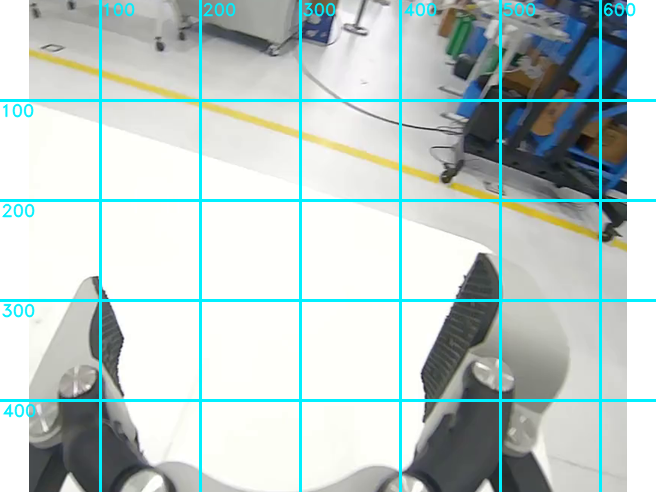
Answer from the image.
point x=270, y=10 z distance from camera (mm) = 2687
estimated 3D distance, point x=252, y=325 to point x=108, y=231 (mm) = 184
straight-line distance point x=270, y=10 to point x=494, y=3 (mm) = 1504
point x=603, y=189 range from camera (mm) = 2370
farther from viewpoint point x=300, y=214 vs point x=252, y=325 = point x=300, y=214
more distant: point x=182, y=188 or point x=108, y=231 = point x=182, y=188
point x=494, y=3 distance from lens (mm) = 2354
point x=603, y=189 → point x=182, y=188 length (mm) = 2660
